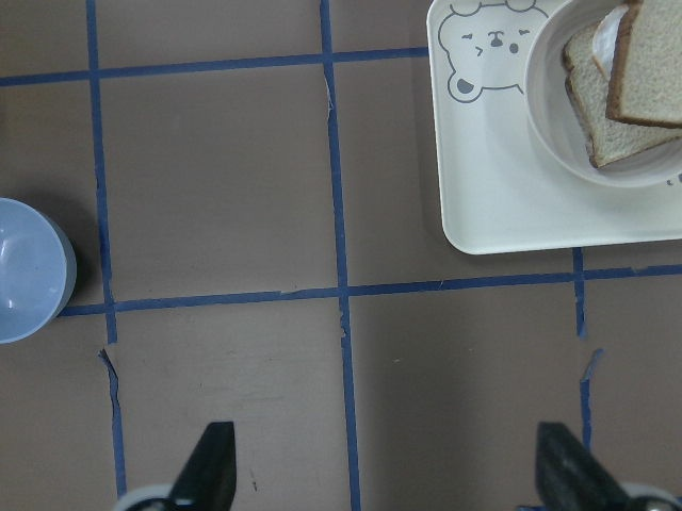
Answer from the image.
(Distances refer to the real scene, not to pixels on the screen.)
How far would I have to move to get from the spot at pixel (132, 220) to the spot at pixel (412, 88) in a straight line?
315 mm.
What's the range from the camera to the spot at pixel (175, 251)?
504 mm.
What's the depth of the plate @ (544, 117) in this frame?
503 mm.
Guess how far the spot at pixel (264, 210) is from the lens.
503 mm.
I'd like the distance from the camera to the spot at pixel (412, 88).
501 mm.
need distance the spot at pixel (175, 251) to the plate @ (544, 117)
399 mm.
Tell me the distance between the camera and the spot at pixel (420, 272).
502 mm.
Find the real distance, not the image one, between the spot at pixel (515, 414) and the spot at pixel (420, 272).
173 mm.
